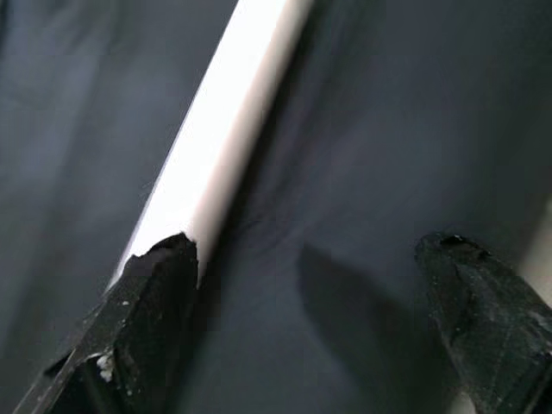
Question: From this vantage point, how far off is the point at (328, 108)?
[1] 8.5 centimeters
[2] 14.6 centimeters
Answer: [2]

Question: From this vantage point, how far off is the point at (284, 232)?
[1] 14.5 centimeters
[2] 9.4 centimeters
Answer: [1]

Question: From this vantage point, how far off is the point at (158, 291)?
[1] 7.5 centimeters
[2] 5.1 centimeters
Answer: [1]

Question: From this vantage point, how far off is the point at (188, 274)?
[1] 18.4 centimeters
[2] 9.2 centimeters
[3] 2.3 centimeters
[4] 4.6 centimeters
Answer: [2]

Question: From this vantage point, how far off is the point at (159, 373)?
[1] 2.6 centimeters
[2] 12.4 centimeters
[3] 7.4 centimeters
[4] 4.4 centimeters
Answer: [3]

Question: From this vantage point, how far off is the point at (344, 197)?
[1] 14.1 centimeters
[2] 30.0 centimeters
[3] 6.6 centimeters
Answer: [1]

Question: How far away from the viewer does the point at (468, 359) sit?
[1] 14.9 centimeters
[2] 7.6 centimeters
[3] 29.3 centimeters
[4] 57.4 centimeters
Answer: [2]

